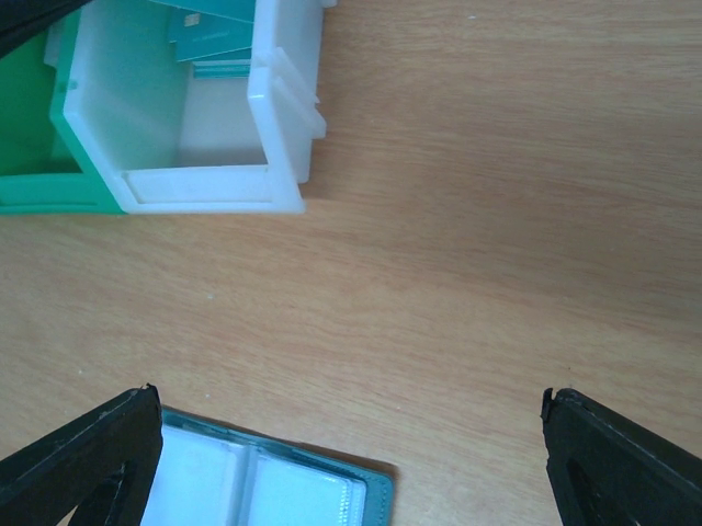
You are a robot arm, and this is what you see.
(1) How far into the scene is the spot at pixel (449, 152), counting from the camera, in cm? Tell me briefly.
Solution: The depth is 24.0 centimetres.
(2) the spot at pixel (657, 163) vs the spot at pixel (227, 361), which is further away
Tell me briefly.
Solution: Farther: the spot at pixel (227, 361)
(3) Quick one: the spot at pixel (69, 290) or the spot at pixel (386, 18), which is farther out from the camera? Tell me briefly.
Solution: The spot at pixel (69, 290) is further.
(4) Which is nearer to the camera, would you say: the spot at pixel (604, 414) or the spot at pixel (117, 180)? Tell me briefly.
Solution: The spot at pixel (604, 414), it seems.
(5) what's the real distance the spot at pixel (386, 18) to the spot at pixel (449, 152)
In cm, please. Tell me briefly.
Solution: Just about 9.9 centimetres.
